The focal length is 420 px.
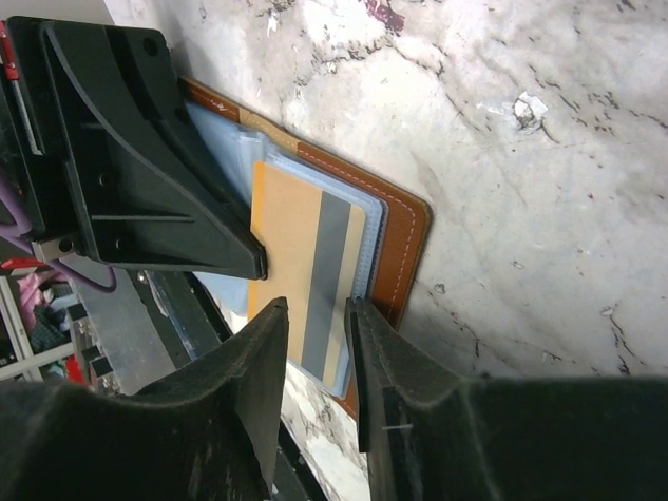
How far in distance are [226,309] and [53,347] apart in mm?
1976

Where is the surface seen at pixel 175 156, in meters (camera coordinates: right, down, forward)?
(-0.067, -0.040, 0.175)

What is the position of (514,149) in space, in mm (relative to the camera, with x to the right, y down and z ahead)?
(43, -24, 98)

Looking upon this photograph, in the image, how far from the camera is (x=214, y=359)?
3.55 inches

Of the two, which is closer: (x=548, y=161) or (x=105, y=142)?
(x=548, y=161)

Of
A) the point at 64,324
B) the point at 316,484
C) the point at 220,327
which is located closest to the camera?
the point at 316,484

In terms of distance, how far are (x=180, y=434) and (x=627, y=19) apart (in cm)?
10.1

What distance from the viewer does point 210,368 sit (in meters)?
0.084

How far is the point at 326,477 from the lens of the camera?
0.224 m

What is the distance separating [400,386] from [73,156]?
6.54 inches

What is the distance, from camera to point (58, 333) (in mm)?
1796

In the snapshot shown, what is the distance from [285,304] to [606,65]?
10.6 centimetres

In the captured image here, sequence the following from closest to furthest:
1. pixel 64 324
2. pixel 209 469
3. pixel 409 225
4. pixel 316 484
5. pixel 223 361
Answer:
pixel 209 469 → pixel 223 361 → pixel 409 225 → pixel 316 484 → pixel 64 324

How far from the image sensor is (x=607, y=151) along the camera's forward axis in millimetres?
84

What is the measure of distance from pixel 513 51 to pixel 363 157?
0.181ft

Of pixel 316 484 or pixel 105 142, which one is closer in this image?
pixel 105 142

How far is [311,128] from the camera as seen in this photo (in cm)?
15.1

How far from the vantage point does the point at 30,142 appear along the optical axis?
0.549ft

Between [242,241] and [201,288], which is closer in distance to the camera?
[242,241]

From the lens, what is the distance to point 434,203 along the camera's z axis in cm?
12.0

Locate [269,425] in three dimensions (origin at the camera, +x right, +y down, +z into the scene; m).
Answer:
(-0.016, 0.043, 0.102)

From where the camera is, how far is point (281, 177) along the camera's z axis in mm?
156

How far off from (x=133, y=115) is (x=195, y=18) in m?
0.057
